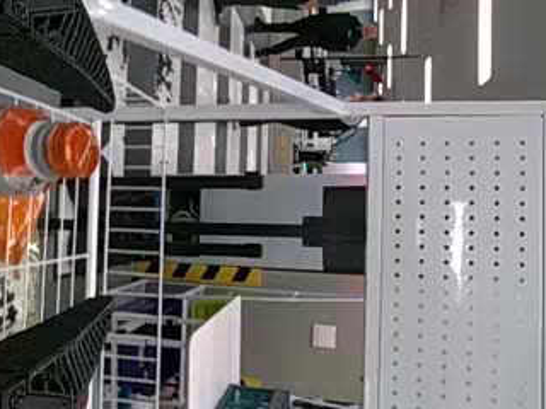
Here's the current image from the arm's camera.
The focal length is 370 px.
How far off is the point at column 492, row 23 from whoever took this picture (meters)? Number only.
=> 3.912
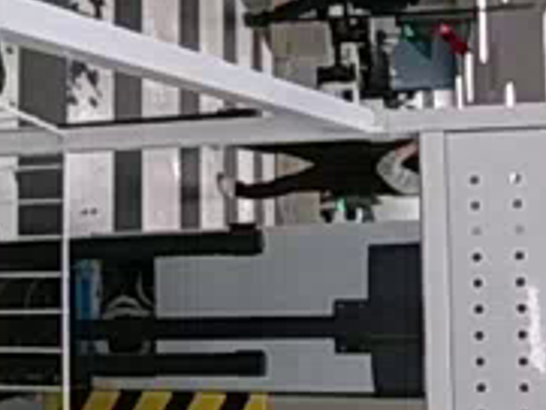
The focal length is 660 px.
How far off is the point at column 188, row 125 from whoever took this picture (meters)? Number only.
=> 0.456
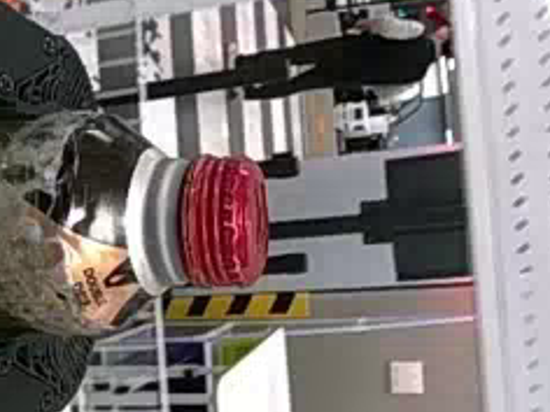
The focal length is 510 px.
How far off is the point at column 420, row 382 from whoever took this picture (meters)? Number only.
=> 1.967
